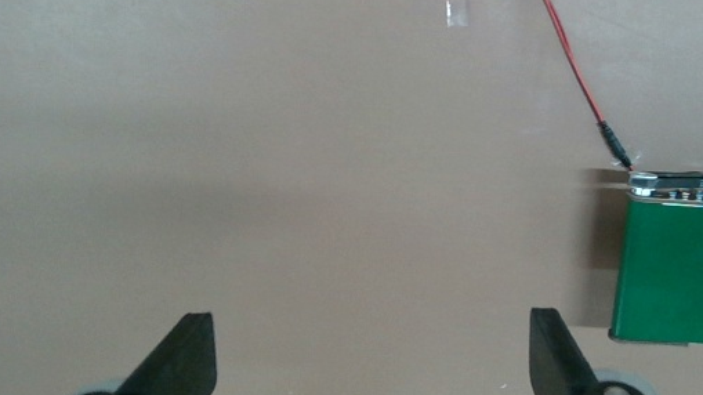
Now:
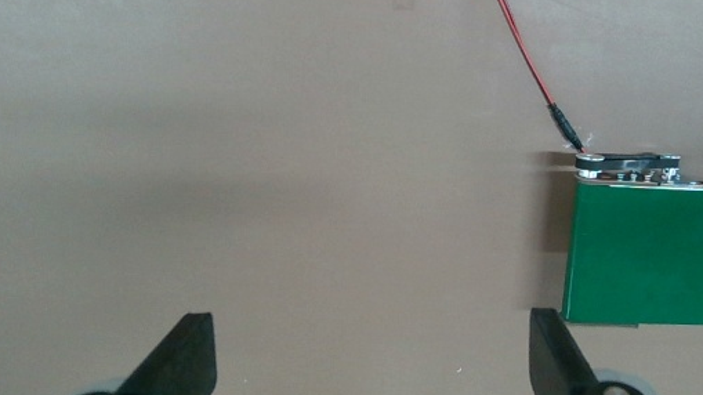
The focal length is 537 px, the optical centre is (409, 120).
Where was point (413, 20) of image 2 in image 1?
[468, 36]
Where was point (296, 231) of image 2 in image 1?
[346, 243]
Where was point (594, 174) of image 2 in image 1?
[647, 192]
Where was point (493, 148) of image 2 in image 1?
[543, 164]
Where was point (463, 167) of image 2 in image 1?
[513, 183]
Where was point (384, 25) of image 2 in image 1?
[440, 41]
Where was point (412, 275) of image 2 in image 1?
[459, 289]
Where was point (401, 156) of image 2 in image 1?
[452, 171]
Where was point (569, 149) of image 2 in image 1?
[618, 167]
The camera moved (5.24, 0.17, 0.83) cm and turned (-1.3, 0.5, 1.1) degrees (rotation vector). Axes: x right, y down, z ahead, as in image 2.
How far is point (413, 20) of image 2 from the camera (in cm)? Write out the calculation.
Same point in image 1: (468, 36)
Lens distortion: small
Corrected for the turn = (468, 36) rotated by (1.3, -0.5, -1.1) degrees = (462, 22)
Parallax in x = 462 - 413 = 49 px
Pixels from centre = 462 - 409 = 53 px
Depth = (focal length × move right - pixels from centre × move ahead) / parallax = (537 × 5.24 - 53 × 0.83) / 49 = (2813.88 - 43.99) / 49 = 2769.89 / 49 = 56.5 cm
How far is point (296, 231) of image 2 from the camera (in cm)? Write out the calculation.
Same point in image 1: (346, 243)
Lens distortion: small
Corrected for the turn = (346, 243) rotated by (1.3, -0.5, -1.1) degrees = (344, 232)
Parallax in x = 344 - 296 = 48 px
Pixels from centre = 344 - 409 = -65 px
Depth = (focal length × move right - pixels from centre × move ahead) / parallax = (537 × 5.24 - (-65) × 0.83) / 48 = (2813.88 - (-53.95)) / 48 = 2867.83 / 48 = 59.7 cm
